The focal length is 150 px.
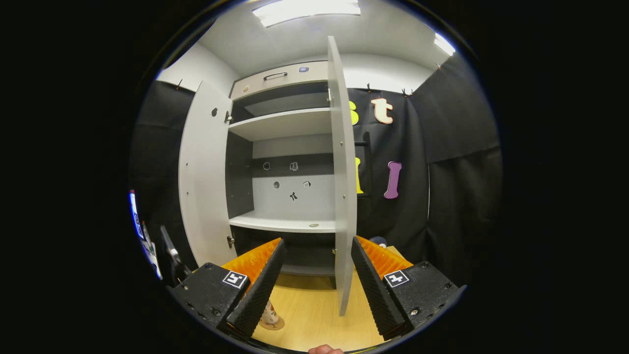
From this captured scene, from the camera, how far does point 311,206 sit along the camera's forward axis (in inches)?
30.15

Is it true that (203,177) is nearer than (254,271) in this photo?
No

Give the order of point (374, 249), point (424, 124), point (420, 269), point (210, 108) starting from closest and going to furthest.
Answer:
point (420, 269)
point (374, 249)
point (210, 108)
point (424, 124)

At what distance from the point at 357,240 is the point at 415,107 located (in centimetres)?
159.1

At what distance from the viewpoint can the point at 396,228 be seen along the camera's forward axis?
1.051 metres

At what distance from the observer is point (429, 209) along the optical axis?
98.7 cm

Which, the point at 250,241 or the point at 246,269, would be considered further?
the point at 250,241

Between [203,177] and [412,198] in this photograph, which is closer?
[203,177]

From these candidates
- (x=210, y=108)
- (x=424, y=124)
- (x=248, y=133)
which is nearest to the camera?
(x=210, y=108)

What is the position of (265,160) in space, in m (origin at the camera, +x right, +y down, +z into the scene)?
(-0.281, -0.181, 0.794)

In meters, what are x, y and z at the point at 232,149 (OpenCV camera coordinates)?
(-0.393, -0.212, 0.605)

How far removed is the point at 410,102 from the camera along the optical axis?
0.966 m

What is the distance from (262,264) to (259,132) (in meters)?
0.706

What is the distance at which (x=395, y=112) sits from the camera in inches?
40.10

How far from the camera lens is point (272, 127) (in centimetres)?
59.6

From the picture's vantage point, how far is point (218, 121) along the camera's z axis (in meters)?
0.460

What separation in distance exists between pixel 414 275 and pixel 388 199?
3.662ft

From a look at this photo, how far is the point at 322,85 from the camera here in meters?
0.464

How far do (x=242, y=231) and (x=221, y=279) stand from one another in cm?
67.6

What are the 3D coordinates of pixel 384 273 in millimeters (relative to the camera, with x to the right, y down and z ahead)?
(50, 69, 80)

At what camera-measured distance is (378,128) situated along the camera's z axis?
104.7 centimetres

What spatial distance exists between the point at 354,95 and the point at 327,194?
105.9 centimetres

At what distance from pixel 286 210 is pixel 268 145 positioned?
0.424 metres
